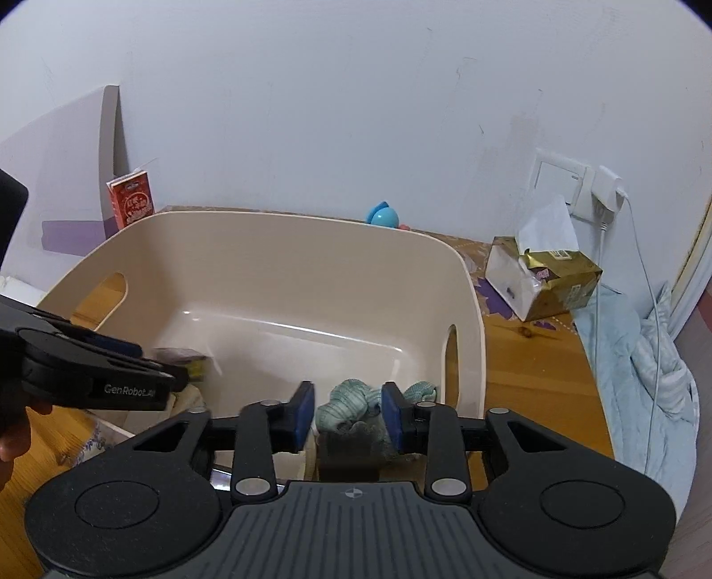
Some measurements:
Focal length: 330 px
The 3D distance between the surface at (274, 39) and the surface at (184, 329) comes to 445 mm.
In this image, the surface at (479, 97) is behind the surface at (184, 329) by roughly 54 mm.
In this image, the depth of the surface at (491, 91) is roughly 365 mm.
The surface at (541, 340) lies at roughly 341 mm from the camera.
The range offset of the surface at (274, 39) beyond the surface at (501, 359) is 53 mm.
